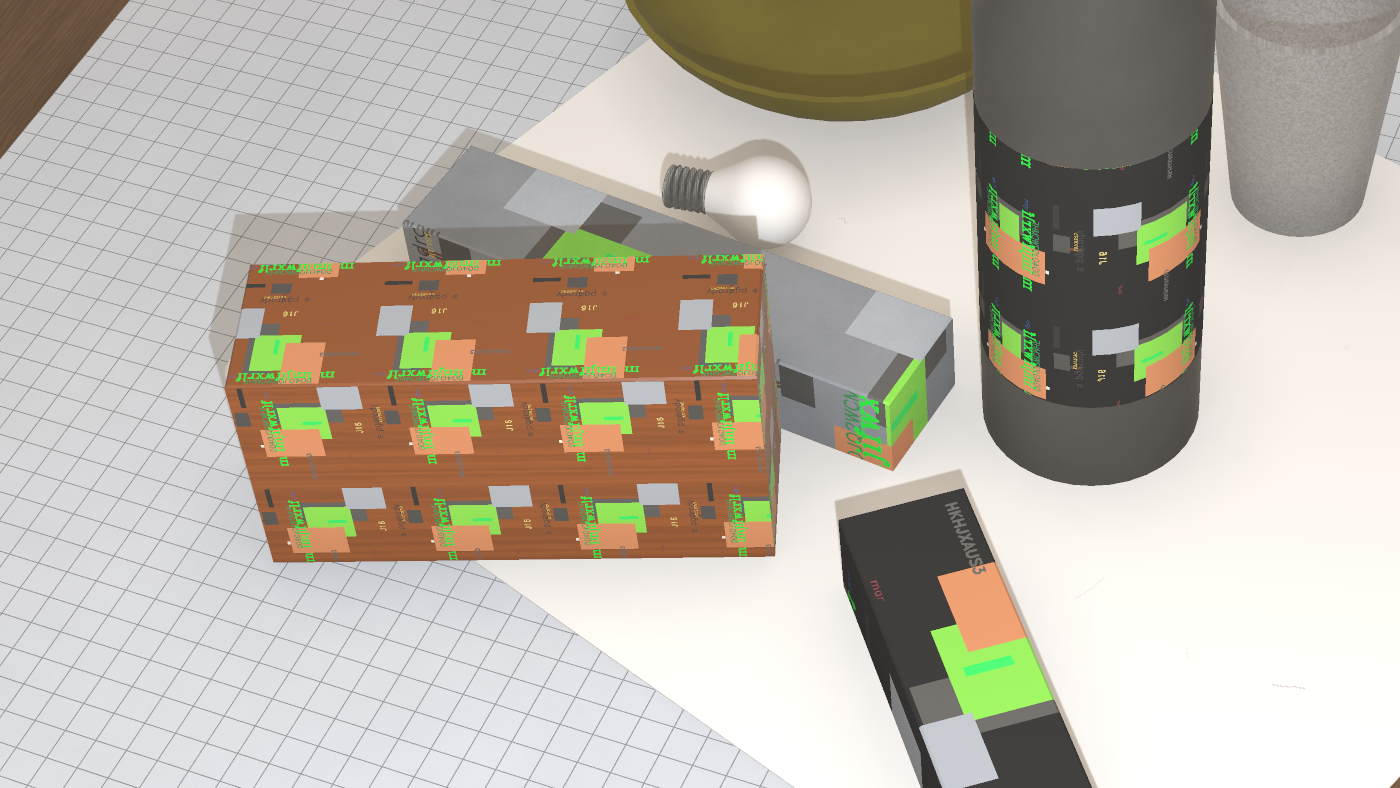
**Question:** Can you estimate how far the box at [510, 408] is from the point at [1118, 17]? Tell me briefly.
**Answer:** About 23.7 cm apart.

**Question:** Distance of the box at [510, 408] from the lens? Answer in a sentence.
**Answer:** I'd say 105.5 cm.

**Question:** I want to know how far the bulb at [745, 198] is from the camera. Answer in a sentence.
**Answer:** The bulb at [745, 198] sits about 118.2 cm away.

